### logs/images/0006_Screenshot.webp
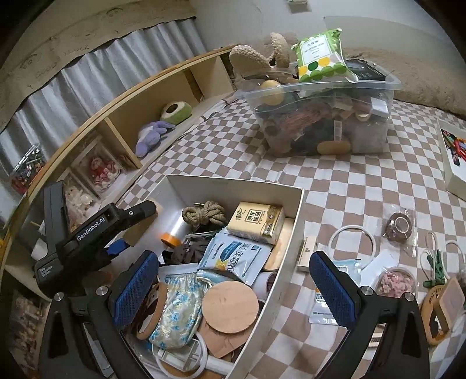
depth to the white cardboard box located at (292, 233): 176 mm.
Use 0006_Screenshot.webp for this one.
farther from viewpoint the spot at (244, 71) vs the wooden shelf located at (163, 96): The wooden shelf located at (163, 96).
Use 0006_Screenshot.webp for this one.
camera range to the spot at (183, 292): 204 mm.
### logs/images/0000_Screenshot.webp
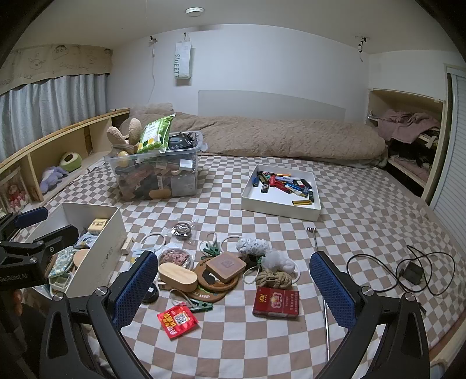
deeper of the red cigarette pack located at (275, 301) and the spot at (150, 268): The red cigarette pack located at (275, 301).
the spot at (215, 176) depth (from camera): 833 mm.
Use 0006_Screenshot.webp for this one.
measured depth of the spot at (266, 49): 690 mm.
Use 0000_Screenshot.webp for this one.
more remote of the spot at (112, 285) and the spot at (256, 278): The spot at (256, 278).
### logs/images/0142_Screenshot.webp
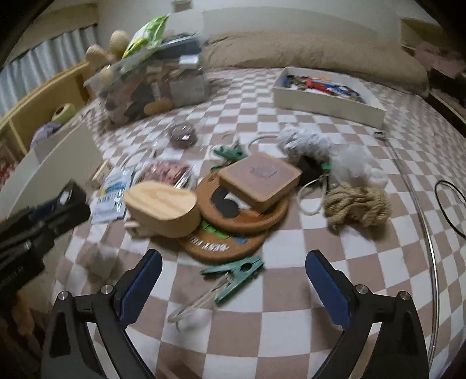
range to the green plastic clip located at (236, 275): 136 mm.
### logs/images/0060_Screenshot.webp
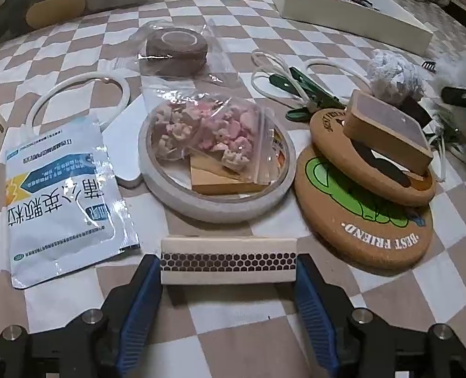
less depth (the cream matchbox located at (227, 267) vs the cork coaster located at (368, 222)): The cream matchbox.
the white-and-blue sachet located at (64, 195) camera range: 125 mm.
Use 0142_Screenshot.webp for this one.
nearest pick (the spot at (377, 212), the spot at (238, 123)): The spot at (377, 212).
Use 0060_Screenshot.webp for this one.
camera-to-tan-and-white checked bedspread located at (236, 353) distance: 102 mm.
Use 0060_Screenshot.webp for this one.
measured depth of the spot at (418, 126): 183 mm.
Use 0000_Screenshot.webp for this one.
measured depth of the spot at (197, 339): 232 mm.
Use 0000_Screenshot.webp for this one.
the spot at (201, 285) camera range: 333 mm.
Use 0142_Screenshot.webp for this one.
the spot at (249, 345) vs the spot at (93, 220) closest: The spot at (249, 345).
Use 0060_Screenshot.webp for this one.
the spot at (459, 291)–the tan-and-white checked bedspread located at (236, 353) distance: 139 mm.
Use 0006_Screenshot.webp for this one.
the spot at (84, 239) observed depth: 115 mm.
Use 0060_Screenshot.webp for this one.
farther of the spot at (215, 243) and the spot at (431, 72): The spot at (431, 72).
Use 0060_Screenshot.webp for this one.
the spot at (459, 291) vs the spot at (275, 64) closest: The spot at (459, 291).
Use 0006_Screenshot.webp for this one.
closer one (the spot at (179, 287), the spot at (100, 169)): The spot at (179, 287).
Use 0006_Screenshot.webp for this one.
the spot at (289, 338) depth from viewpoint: 182 mm.
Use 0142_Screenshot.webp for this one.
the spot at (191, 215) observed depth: 147 mm.
